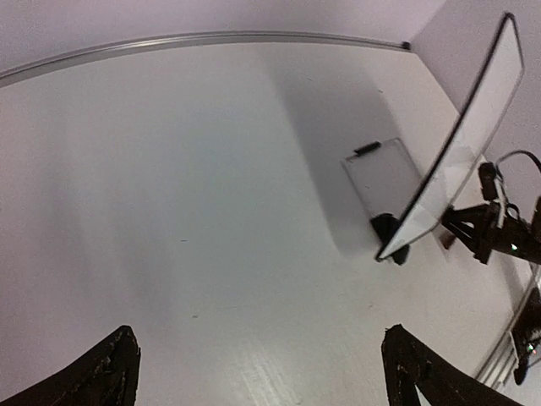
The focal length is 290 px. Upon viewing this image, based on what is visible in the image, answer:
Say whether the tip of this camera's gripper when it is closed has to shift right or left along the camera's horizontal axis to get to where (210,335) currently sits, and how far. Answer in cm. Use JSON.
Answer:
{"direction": "left", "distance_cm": 5.4}

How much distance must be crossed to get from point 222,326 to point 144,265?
0.101 m

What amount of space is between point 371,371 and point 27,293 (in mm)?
402

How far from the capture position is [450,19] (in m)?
0.571

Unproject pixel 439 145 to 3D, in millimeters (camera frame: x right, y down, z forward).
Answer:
(373, -110, 523)

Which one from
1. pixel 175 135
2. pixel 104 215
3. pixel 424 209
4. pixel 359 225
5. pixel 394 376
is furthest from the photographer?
pixel 359 225

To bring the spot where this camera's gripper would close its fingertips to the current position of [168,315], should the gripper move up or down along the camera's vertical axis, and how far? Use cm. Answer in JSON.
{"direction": "down", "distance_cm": 6.4}

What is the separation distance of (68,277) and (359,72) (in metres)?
0.586

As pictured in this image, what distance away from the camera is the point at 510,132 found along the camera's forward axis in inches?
20.87

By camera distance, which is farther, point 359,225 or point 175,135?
point 359,225

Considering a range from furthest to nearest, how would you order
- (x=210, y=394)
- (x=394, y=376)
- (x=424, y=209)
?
(x=424, y=209) → (x=210, y=394) → (x=394, y=376)

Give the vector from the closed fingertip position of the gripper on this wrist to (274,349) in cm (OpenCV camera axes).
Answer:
(1.1, 10.9, 18.3)

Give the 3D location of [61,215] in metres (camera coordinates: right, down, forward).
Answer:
(-0.216, 0.019, 0.256)

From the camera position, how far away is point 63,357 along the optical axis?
20.5 centimetres

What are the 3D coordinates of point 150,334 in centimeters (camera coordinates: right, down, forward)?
(-11.0, 13.3, 24.5)

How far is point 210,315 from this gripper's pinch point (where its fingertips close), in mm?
197

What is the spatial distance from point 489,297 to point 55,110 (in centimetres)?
77.9

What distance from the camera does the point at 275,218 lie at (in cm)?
33.6

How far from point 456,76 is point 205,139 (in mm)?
716

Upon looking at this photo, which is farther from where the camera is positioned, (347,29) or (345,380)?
(347,29)

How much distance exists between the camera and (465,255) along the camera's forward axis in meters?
0.427

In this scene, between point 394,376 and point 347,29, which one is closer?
point 394,376

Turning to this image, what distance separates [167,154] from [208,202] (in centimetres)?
7.6

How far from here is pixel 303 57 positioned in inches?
18.78

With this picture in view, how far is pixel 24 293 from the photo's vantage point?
0.696 feet

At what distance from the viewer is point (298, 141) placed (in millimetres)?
393

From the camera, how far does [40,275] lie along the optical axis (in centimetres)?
22.6
